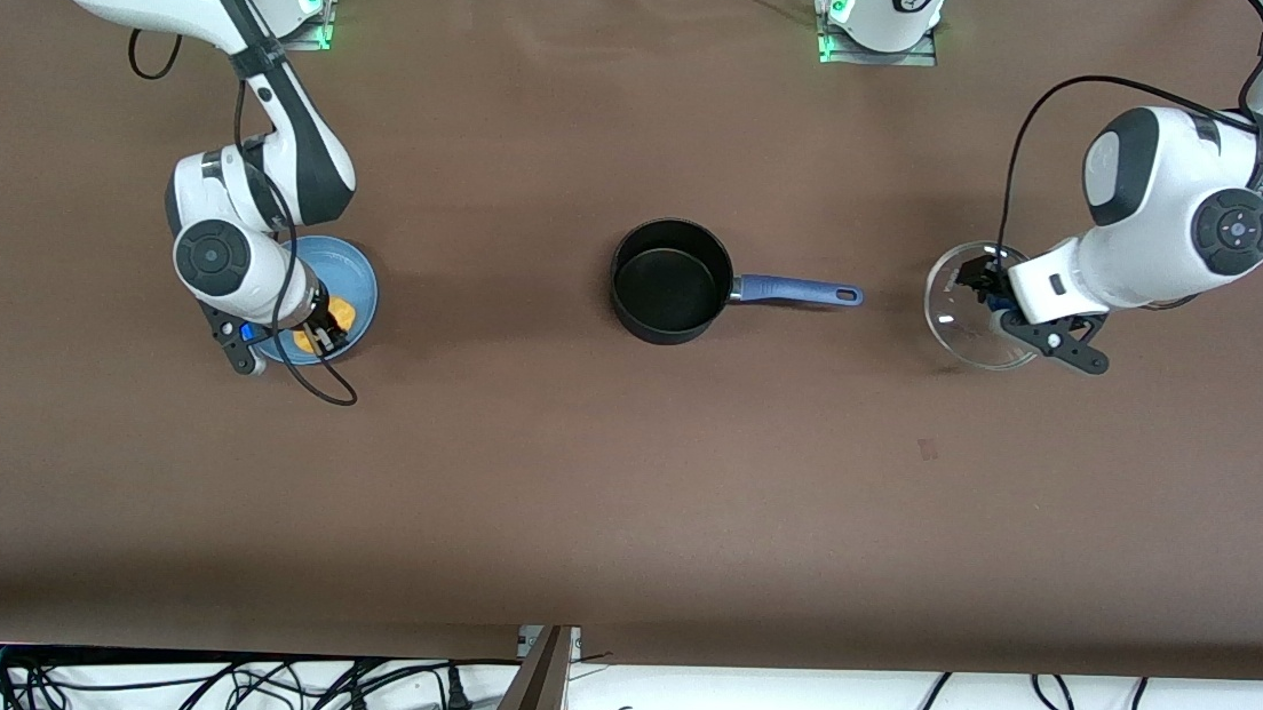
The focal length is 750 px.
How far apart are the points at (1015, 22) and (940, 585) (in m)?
0.946
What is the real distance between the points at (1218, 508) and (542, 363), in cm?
94.8
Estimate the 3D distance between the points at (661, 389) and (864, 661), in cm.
43.1
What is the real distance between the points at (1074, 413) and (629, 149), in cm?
75.2
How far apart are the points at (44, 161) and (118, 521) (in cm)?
59.5
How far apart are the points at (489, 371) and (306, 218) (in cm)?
39.0
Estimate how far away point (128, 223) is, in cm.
115.0
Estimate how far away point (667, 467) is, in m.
1.033
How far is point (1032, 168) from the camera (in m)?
1.185
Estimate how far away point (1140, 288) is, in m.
0.667
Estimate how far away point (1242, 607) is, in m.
0.981
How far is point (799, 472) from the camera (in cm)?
102.9
